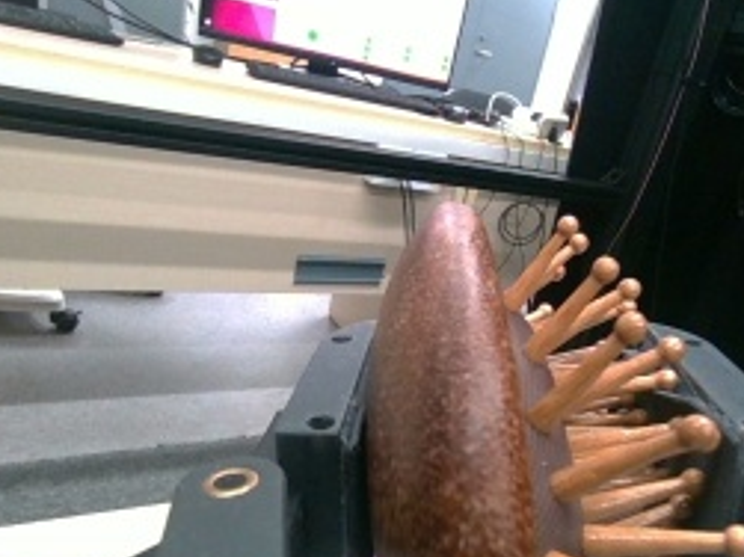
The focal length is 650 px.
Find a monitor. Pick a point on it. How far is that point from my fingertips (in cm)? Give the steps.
Where the fingertips would meet: pixel (500, 380), depth ≈ 11.4 cm
Monitor: pixel (372, 28), depth ≈ 152.4 cm
Forward = object depth - fingertip depth = 152.4 - 11.4 = 141.0 cm
Right of the fingertips ≈ -18.5 cm
Down from the fingertips ≈ -74.6 cm
Total distance = √(forward² + right² + down²) = √(141.0² + (-18.5)² + (-74.6)²) = 160.6 cm
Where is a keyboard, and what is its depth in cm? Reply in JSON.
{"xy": [66, 22], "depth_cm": 123.7}
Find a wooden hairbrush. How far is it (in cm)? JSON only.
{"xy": [478, 419], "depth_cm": 7.3}
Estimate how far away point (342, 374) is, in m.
0.096
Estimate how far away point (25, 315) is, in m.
1.663
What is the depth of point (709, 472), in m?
0.086
